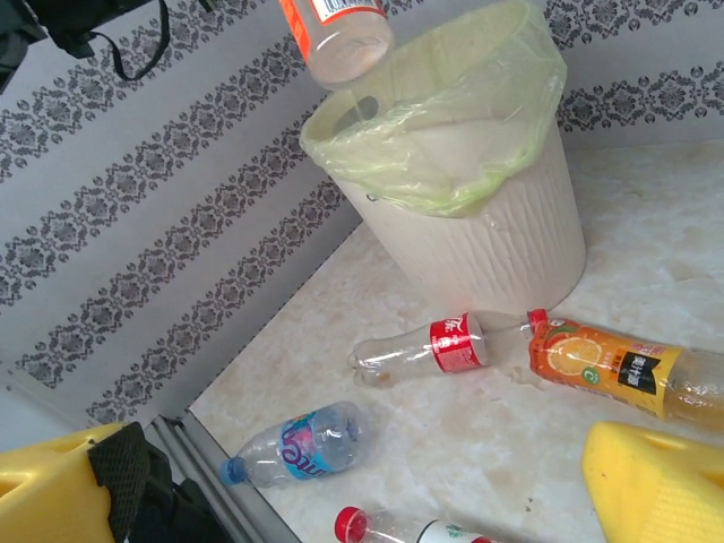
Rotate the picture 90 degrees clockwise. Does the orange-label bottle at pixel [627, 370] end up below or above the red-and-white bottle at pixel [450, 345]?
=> below
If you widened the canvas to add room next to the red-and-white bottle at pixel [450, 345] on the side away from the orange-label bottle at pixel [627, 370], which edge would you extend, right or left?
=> left
